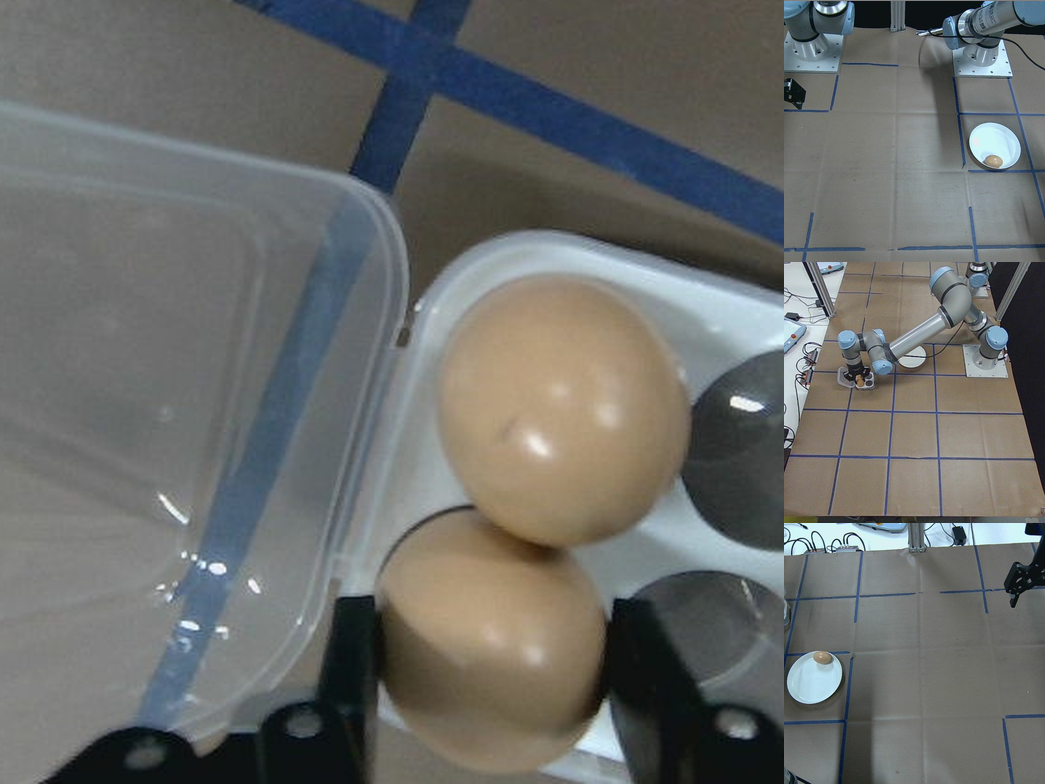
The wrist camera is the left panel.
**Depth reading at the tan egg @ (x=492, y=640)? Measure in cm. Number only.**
13.6

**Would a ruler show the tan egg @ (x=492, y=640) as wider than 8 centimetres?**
no

